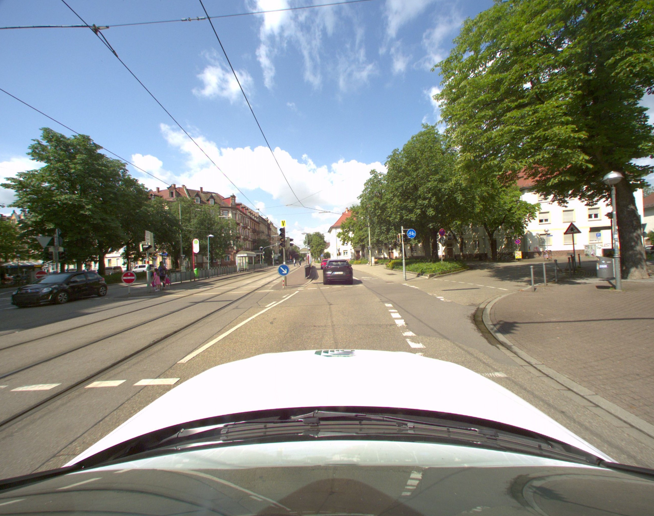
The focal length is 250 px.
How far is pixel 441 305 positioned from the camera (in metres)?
7.39

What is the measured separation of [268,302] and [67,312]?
7.06 meters

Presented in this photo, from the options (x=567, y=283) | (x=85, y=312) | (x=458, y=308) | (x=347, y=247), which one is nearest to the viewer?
(x=458, y=308)

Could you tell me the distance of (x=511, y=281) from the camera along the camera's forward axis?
12.0 meters

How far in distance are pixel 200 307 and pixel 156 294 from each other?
662 cm

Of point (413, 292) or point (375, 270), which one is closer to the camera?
point (413, 292)

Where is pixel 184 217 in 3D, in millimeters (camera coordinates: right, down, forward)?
(-22654, -6310, 39475)

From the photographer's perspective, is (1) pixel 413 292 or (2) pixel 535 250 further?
(2) pixel 535 250

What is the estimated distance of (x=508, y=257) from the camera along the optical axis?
34.0m

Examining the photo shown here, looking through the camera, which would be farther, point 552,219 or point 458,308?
point 552,219

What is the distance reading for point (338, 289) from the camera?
11758mm

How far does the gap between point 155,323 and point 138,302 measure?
5585 millimetres

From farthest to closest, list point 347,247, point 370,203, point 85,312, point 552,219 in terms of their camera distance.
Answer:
1. point 347,247
2. point 552,219
3. point 370,203
4. point 85,312

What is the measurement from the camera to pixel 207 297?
11.0 meters

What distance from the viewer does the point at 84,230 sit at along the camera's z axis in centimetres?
2071

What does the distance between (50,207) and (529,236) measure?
175 feet

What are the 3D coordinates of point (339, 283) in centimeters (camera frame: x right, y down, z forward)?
(79, 156, 1523)

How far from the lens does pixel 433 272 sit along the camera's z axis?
1741cm

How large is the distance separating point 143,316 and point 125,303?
4552mm

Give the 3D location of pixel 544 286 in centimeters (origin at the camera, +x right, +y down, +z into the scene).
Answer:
(855, 112, 954)

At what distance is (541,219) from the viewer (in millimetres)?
37421

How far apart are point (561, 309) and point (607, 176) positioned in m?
5.26

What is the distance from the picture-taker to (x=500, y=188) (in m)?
11.3
